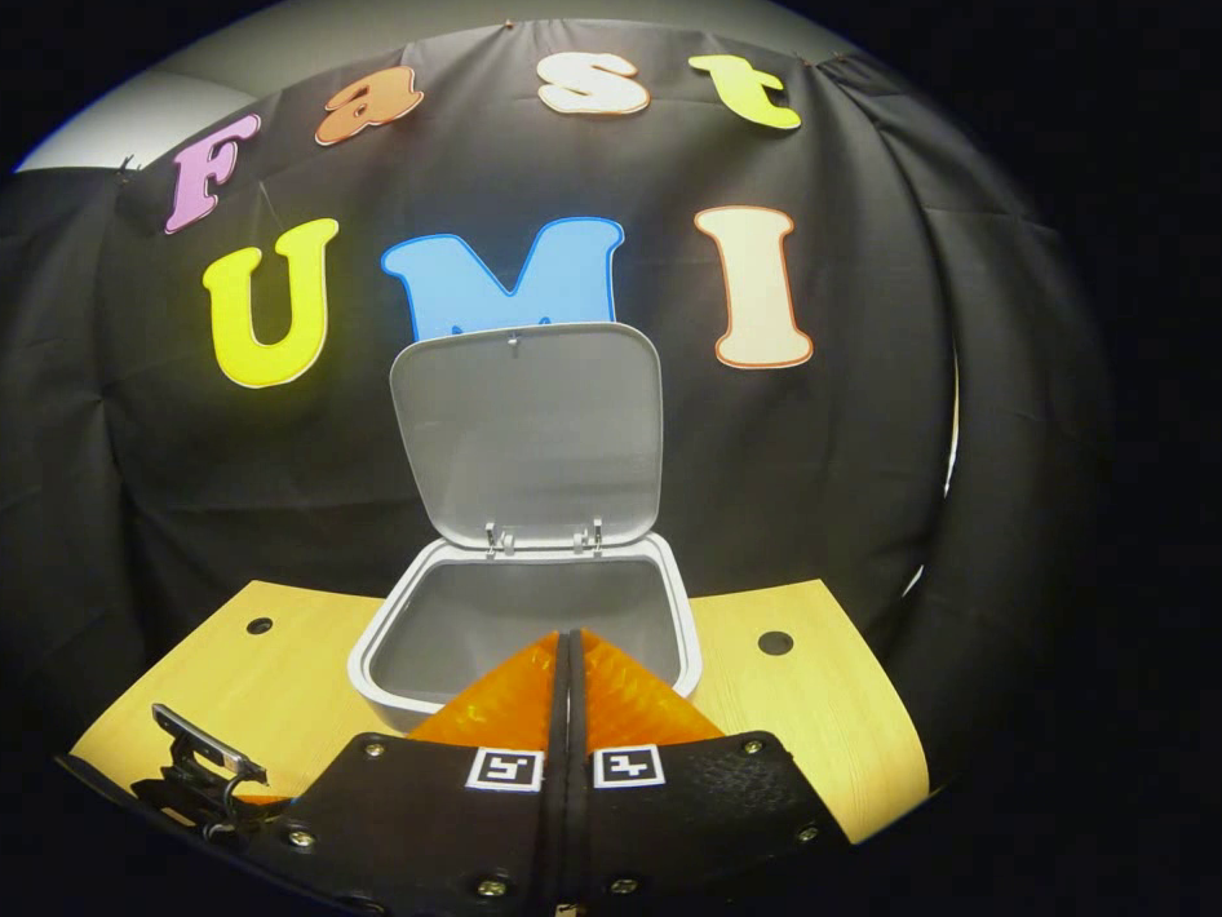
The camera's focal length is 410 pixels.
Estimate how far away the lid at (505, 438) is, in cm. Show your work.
Real size ≈ 19.2 cm
Edge pixels: (405, 445), (660, 429)
Apparent size = √((660 - 405)² + (445 - 429)²) = 256 px
Depth = focal length × real size / apparent size = 410 × 19.2 / 256 = 30.8 cm
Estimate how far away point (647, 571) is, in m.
0.313
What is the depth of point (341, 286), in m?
0.483
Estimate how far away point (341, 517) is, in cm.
61.2
